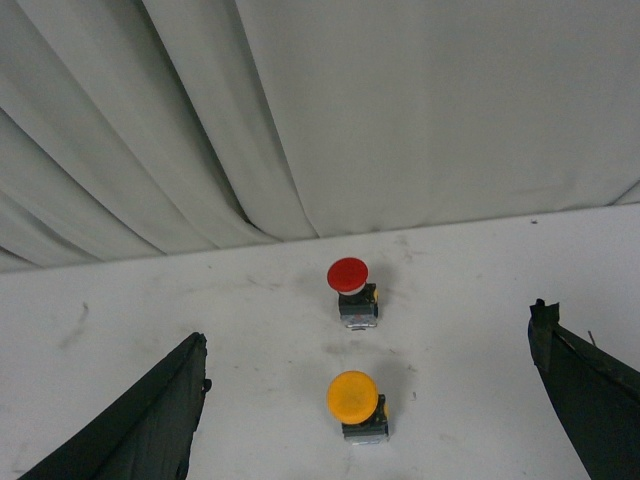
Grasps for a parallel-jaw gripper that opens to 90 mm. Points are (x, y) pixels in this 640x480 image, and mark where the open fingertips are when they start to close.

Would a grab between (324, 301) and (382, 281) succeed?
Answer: Yes

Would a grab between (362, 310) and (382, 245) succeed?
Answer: No

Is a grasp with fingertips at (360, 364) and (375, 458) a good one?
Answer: Yes

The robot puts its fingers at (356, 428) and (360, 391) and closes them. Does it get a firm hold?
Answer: No

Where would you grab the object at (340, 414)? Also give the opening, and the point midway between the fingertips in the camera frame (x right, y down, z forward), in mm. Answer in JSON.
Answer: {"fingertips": [[325, 428], [392, 389]], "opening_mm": 60, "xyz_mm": [30, 129, 310]}

